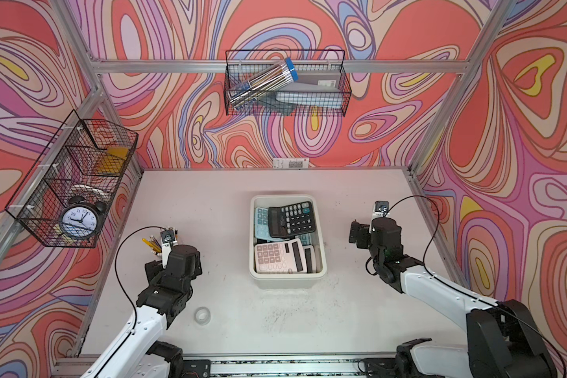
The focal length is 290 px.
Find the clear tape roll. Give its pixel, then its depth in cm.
(202, 314), 84.9 cm
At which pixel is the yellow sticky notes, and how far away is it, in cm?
(112, 162), 79.9 cm
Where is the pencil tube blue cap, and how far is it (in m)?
(284, 72), 0.791 m
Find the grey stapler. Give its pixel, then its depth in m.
(318, 94), 0.898 m
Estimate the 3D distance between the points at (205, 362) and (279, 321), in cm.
22.6
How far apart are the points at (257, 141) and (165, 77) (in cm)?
40.1
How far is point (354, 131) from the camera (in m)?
1.14
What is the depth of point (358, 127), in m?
1.12
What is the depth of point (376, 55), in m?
0.92
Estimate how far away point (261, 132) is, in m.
1.14
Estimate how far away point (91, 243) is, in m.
0.69
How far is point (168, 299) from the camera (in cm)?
57.9
